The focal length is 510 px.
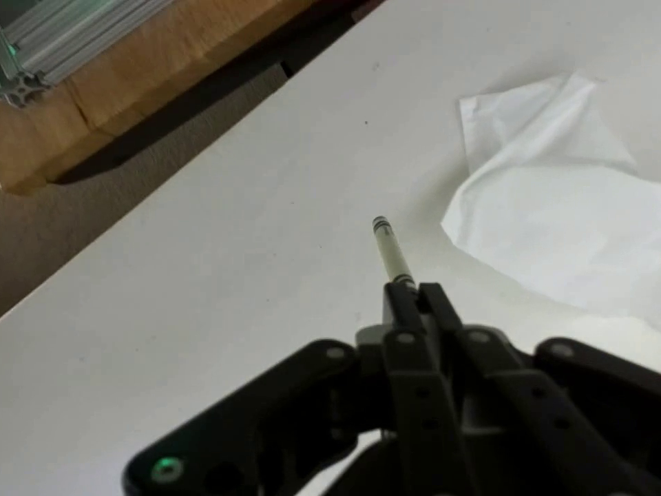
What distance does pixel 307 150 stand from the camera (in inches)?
13.45

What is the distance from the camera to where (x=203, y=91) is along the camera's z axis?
46.0 centimetres

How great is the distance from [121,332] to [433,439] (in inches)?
12.76

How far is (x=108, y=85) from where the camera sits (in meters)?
0.424

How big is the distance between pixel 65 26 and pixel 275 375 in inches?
15.61

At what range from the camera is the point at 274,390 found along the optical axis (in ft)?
0.347

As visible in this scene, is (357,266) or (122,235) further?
(122,235)

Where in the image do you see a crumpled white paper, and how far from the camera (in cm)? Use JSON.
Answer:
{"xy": [596, 213], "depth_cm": 26.3}

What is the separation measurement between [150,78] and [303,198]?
0.609 ft

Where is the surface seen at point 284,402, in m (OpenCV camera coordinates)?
(-0.009, 0.031, 0.102)

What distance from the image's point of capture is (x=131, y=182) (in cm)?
136.5

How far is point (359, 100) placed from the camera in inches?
13.25

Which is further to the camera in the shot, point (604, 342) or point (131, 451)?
point (131, 451)

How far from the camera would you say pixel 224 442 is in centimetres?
9.1

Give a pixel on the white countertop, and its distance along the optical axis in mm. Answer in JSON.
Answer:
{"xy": [211, 276], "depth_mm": 350}

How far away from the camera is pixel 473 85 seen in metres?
0.323

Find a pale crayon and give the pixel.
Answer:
(390, 252)

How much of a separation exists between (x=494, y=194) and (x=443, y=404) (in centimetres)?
21.4

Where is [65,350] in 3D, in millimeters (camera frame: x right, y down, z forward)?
(-196, 76, 370)
